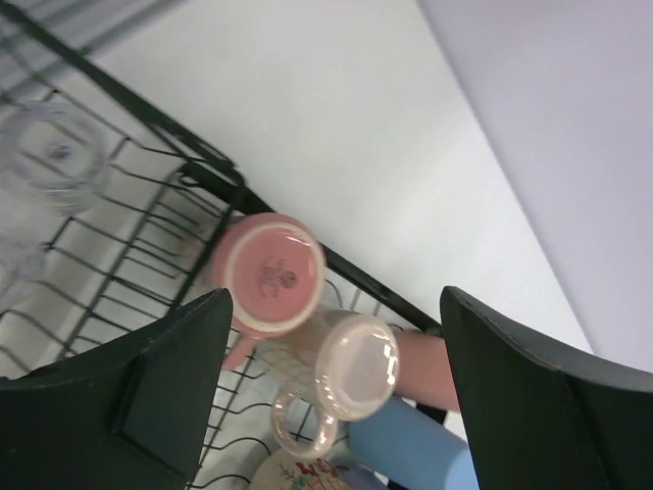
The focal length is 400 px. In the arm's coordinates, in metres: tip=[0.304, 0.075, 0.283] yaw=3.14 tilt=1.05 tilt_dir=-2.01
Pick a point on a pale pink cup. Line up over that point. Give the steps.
Pale pink cup: pixel (268, 259)
Spot straight below the gripper: (216, 282)
Error right in the picture ≈ 0.035 m
Error up in the picture ≈ 0.015 m
Picture right, in the arm's axes = (cos(yaw), sin(yaw)) = (cos(3.14), sin(3.14)) = (-1.000, 0.002)
Picture up, in the arm's axes = (-sin(yaw), cos(yaw)) = (-0.002, -1.000)
Move = error right * picture right + error up * picture up = 0.035 * (-1.000, 0.002) + 0.015 * (-0.002, -1.000) = (-0.035, -0.015) m
New position = tip + move = (0.304, 0.075) + (-0.035, -0.015) = (0.269, 0.060) m
Distance to move = sqrt((-0.035)^2 + (-0.015)^2) = 0.038 m
Lined up before the move (within 0.02 m)? 0.038 >= 0.02, so no
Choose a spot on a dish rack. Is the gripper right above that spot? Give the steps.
Dish rack: pixel (120, 267)
Spot straight below the gripper: (216, 282)
Error right in the picture ≈ -0.040 m
Error up in the picture ≈ 0.008 m
Picture right, in the arm's axes = (cos(yaw), sin(yaw)) = (cos(3.14), sin(3.14)) = (-1.000, 0.002)
Picture up, in the arm's axes = (-sin(yaw), cos(yaw)) = (-0.002, -1.000)
Move = error right * picture right + error up * picture up = -0.040 * (-1.000, 0.002) + 0.008 * (-0.002, -1.000) = (0.040, -0.008) m
New position = tip + move = (0.304, 0.075) + (0.040, -0.008) = (0.344, 0.067) m
Distance to move = sqrt(0.040^2 + (-0.008)^2) = 0.041 m
Lined up (within 0.02 m)? 0.041 >= 0.02, so no
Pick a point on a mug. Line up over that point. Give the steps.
Mug: pixel (337, 362)
Spot straight below the gripper: (216, 282)
Error right in the picture ≈ 0.092 m
Error up in the picture ≈ -0.064 m
Picture right, in the arm's axes = (cos(yaw), sin(yaw)) = (cos(3.14), sin(3.14)) = (-1.000, 0.002)
Picture up, in the arm's axes = (-sin(yaw), cos(yaw)) = (-0.002, -1.000)
Move = error right * picture right + error up * picture up = 0.092 * (-1.000, 0.002) + (-0.064) * (-0.002, -1.000) = (-0.092, 0.064) m
New position = tip + move = (0.304, 0.075) + (-0.092, 0.064) = (0.212, 0.139) m
Distance to move = sqrt((-0.092)^2 + 0.064^2) = 0.112 m
Lined up before the move (within 0.02 m)? 0.112 >= 0.02, so no
